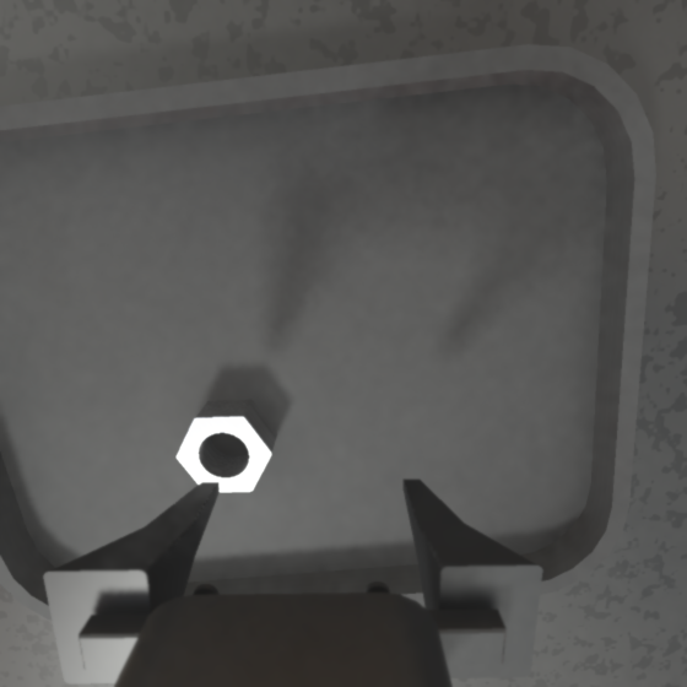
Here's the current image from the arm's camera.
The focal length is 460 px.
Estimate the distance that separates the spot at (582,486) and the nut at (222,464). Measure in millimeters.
155 millimeters.
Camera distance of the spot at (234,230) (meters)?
0.170 meters.
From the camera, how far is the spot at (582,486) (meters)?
0.199 meters.
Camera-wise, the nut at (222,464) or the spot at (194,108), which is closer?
The spot at (194,108).
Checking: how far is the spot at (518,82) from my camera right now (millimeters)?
154 millimeters.
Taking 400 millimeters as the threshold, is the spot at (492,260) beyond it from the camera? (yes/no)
No.
